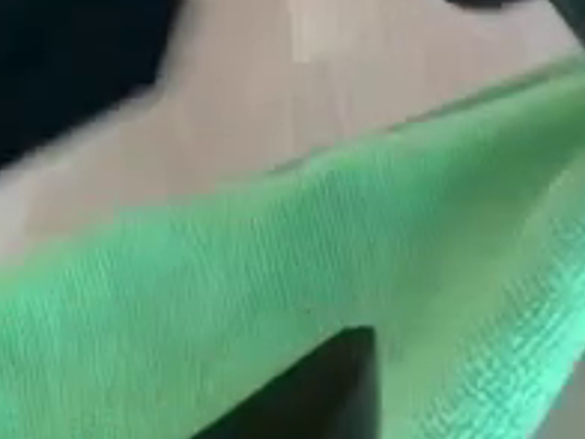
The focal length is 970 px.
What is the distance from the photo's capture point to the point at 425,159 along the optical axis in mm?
304

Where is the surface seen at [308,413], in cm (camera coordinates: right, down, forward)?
(0.2, 1.7, 8.7)

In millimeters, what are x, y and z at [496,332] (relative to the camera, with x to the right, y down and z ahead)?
(35, 19, 159)

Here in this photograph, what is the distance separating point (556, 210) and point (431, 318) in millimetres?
124

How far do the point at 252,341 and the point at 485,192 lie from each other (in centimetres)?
8.4

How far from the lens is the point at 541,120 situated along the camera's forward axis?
11.67 inches

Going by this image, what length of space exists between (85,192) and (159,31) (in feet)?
0.892

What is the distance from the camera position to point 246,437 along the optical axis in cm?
8.1

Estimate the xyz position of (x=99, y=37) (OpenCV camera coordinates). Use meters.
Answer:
(-0.015, -0.015, 0.081)

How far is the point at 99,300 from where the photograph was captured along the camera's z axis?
0.322 meters

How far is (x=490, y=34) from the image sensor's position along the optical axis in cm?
32.5

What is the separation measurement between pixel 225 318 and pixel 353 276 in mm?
42

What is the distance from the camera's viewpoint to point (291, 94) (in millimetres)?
341

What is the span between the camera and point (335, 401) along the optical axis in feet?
0.298

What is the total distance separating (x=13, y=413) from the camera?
12.23 inches

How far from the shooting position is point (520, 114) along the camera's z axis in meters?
0.301
